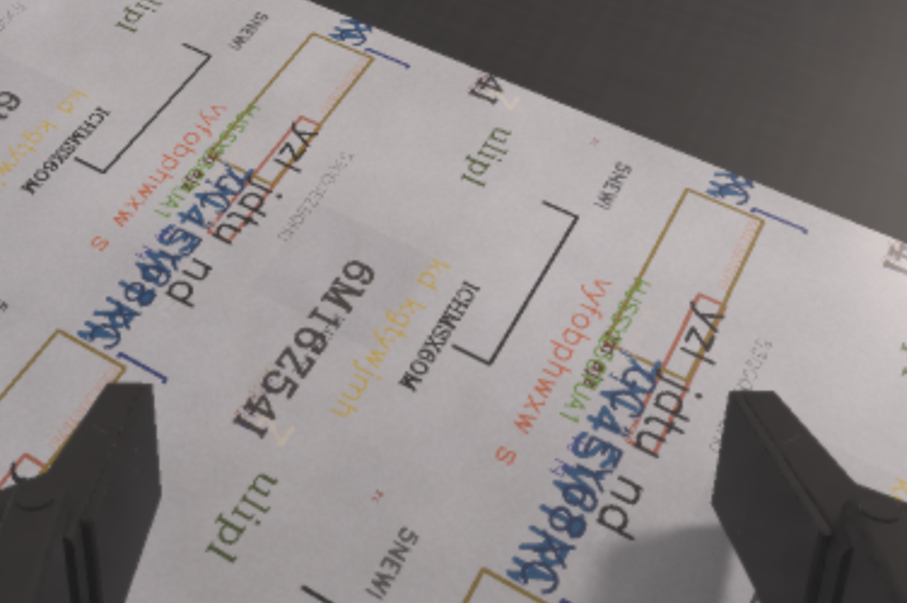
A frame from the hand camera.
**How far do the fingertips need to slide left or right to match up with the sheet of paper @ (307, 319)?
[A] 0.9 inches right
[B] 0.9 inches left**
[B]

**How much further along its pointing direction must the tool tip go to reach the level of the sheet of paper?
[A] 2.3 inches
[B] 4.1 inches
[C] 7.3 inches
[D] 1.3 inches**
[D]

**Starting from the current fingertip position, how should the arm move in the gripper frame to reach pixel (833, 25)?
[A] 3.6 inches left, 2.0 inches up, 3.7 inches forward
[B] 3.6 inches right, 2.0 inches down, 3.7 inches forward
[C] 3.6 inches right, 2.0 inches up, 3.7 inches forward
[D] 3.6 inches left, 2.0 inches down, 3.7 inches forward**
[C]

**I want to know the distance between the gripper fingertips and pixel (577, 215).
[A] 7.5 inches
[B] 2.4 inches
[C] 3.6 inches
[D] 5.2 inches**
[B]

